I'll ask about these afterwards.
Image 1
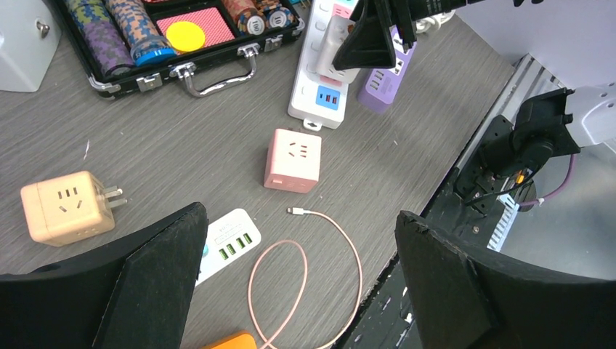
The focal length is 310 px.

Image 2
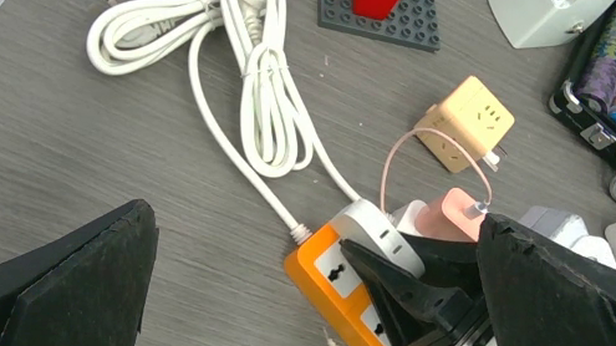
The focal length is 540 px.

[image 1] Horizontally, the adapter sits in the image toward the left.
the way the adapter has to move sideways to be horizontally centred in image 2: left.
